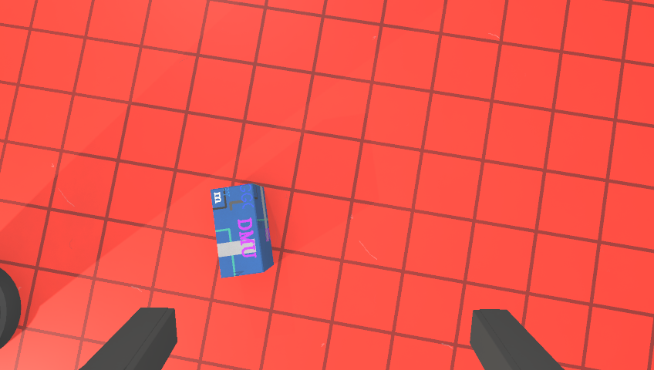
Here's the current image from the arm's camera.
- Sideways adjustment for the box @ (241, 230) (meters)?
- 0.067 m to the left, more or less.
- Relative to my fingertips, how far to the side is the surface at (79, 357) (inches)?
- About 8.9 in to the left, I think.
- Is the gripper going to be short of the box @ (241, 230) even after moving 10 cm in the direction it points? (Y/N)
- Y
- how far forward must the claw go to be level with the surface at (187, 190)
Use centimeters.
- Still 27.2 cm.
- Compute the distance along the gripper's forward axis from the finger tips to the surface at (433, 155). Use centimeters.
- Around 27.2 cm forward.
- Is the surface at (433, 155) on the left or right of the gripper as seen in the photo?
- Right, that's it.
